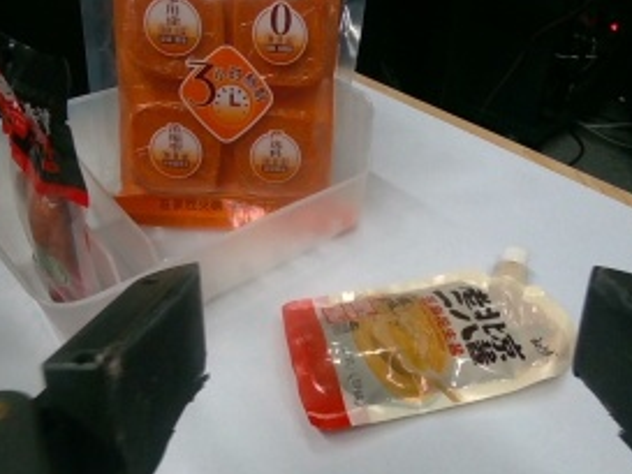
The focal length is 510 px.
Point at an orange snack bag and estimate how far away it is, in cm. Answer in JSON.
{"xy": [225, 58], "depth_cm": 32.8}
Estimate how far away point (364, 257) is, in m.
0.354
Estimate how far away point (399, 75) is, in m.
1.526
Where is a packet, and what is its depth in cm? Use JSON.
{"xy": [413, 347], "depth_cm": 27.1}
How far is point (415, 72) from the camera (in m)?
1.506
